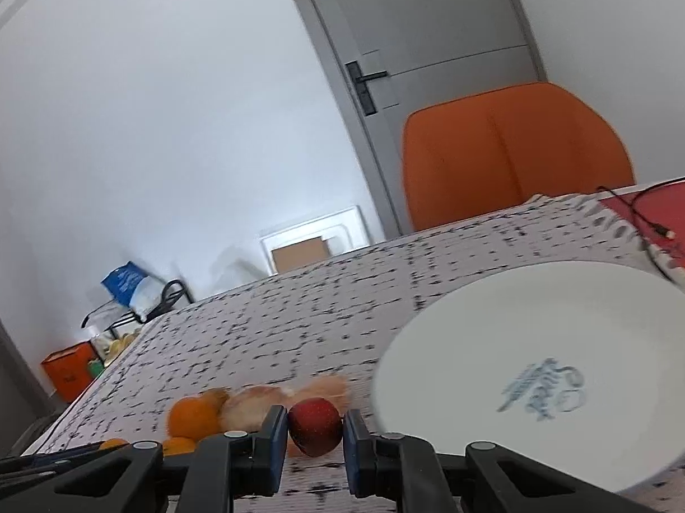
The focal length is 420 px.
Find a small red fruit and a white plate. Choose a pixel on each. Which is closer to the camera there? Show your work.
Small red fruit: at (313, 420), depth ≈ 12.5 cm
White plate: at (591, 370), depth ≈ 21.3 cm
Depths: 12.5 < 21.3
Closer: small red fruit
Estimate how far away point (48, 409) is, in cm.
239.4
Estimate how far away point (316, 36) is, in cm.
140.1
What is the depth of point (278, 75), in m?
1.511
